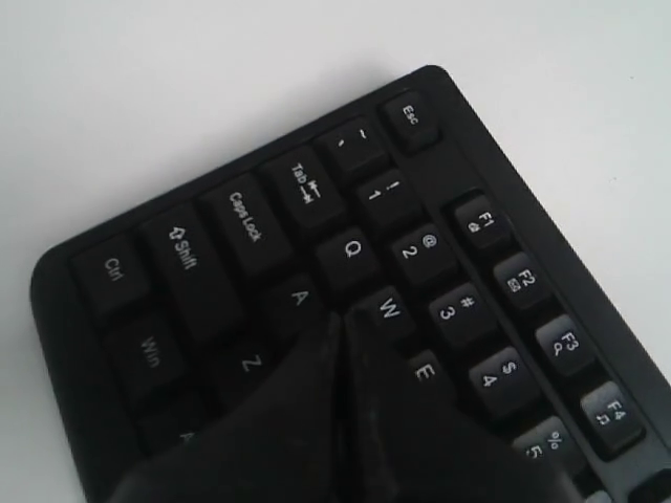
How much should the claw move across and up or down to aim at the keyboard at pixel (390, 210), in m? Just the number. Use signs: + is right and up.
0.015, 0.028
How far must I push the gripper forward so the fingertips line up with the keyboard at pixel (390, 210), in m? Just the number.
0.037
